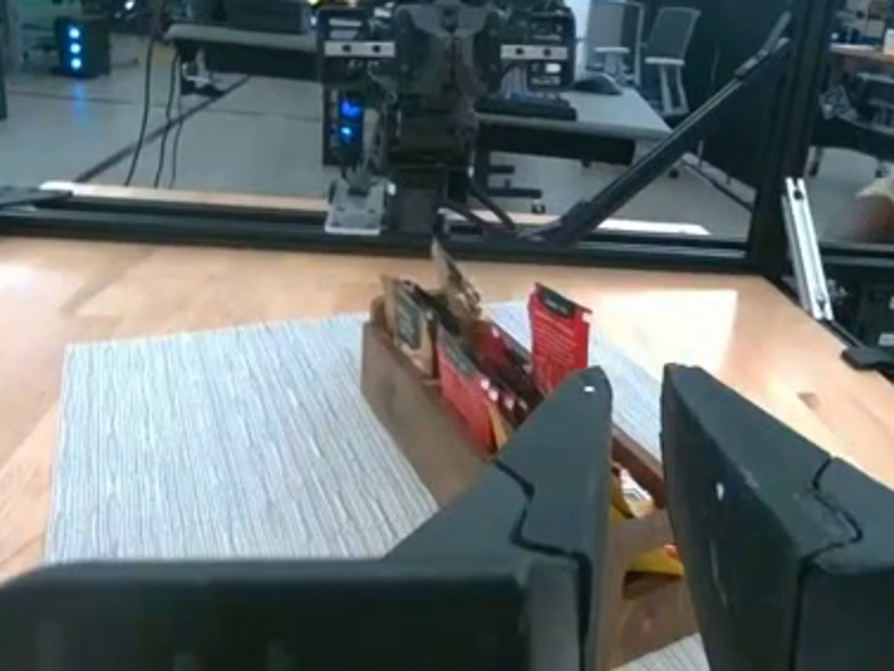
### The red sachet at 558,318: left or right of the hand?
The answer is left.

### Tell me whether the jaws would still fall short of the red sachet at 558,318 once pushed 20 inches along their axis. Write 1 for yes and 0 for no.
0

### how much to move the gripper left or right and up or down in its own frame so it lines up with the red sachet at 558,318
Go 0.4 inches to the left and 4.0 inches down.

